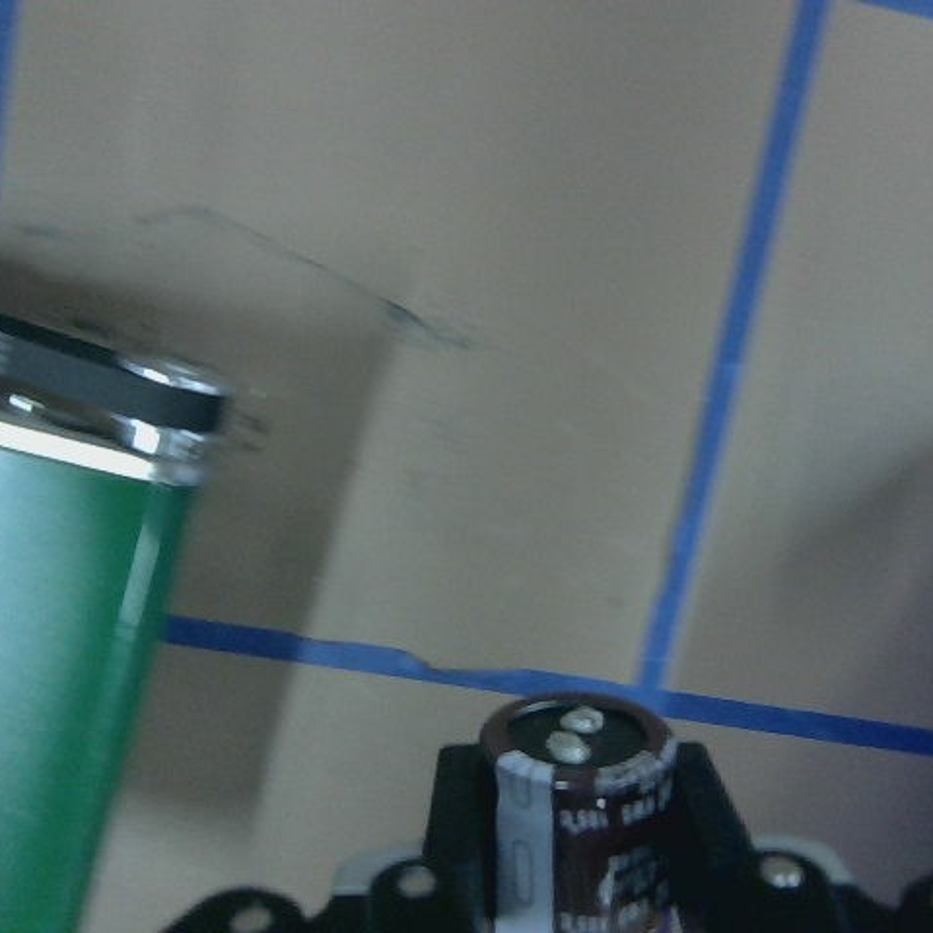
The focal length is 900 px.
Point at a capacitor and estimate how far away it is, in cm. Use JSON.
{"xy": [580, 759], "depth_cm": 12.4}
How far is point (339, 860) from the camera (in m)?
0.308
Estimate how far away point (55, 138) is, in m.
0.266
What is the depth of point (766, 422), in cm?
29.5
